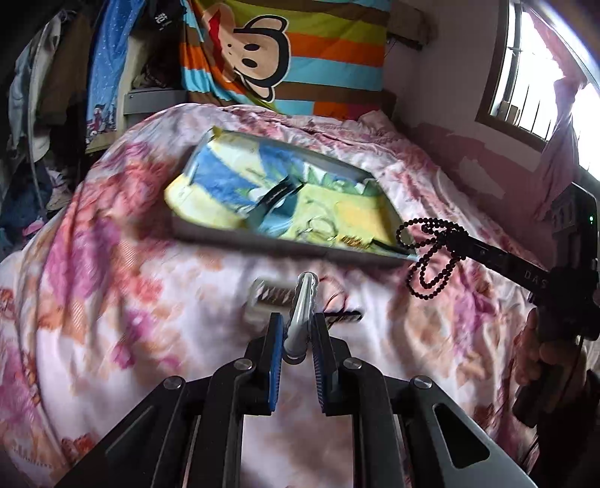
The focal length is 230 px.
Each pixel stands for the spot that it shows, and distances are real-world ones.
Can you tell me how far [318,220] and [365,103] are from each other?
1589 mm

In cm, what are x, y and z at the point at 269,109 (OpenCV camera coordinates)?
(-16.7, -96.3, 122.8)

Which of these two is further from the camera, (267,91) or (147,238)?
(267,91)

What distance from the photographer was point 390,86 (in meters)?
1.38

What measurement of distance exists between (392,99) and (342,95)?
521mm

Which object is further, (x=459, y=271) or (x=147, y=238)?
(x=459, y=271)

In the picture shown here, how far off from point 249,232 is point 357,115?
1.65 meters

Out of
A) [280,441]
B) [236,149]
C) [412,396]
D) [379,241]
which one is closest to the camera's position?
[412,396]

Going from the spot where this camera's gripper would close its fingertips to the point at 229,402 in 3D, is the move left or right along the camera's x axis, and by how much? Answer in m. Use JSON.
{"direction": "left", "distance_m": 0.020}

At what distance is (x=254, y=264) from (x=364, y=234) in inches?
7.75

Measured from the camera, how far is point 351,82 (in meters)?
1.27

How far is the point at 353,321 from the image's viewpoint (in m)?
0.24

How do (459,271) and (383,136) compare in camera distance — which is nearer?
(459,271)

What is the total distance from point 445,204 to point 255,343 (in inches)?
37.32

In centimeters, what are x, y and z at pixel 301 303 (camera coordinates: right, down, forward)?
(0.3, 2.4, 12.8)

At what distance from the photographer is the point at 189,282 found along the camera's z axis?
201mm

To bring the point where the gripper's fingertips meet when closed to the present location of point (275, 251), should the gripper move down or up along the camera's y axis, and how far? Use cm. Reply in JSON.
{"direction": "up", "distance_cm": 4.7}

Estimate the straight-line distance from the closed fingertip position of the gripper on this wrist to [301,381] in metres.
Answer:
0.07

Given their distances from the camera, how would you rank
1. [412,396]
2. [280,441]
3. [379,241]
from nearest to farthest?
1. [412,396]
2. [280,441]
3. [379,241]

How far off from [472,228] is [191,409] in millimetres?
869

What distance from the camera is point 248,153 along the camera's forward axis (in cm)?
38.7

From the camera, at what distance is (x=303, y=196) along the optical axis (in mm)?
364

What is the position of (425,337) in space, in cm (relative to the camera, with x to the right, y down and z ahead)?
(15.3, 8.9, 23.2)

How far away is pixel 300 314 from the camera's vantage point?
124 millimetres

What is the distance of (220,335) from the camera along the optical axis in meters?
0.18

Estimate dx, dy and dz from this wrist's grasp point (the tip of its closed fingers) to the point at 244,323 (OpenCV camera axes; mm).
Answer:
(-45, 20, 66)

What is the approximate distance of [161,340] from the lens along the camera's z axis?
5.55 inches
